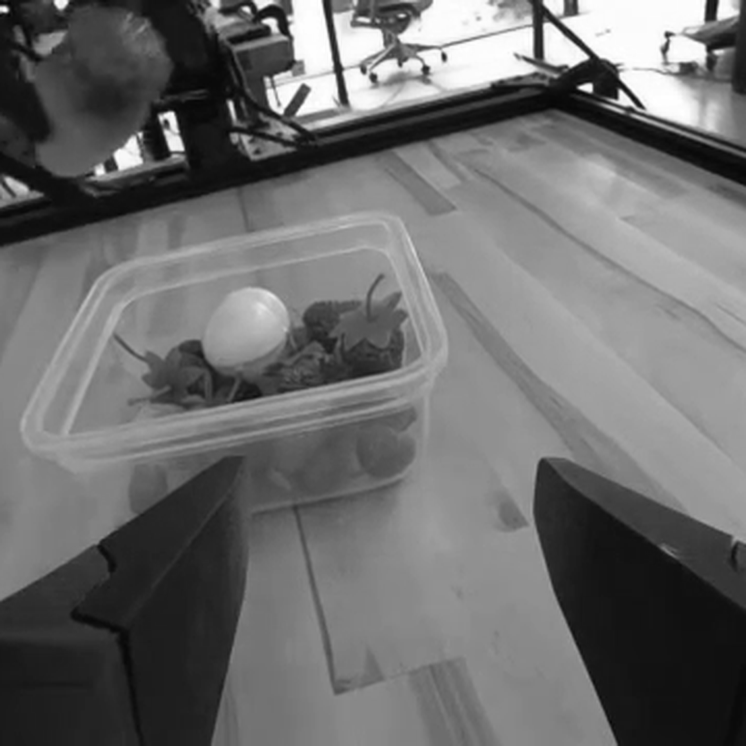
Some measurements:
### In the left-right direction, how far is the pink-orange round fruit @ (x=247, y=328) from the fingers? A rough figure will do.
55 mm to the left.

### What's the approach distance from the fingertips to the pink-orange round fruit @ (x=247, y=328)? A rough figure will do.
Roughly 191 mm.

